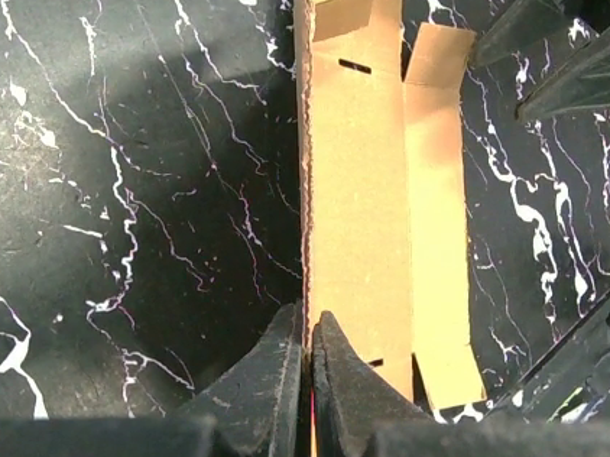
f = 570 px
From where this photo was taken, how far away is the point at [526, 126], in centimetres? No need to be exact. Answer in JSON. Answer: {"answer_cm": 43}
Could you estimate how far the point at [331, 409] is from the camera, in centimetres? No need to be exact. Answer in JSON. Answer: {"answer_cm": 8}
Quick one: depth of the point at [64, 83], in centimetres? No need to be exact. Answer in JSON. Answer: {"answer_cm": 26}
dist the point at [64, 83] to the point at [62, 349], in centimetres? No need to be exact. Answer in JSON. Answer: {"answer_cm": 12}
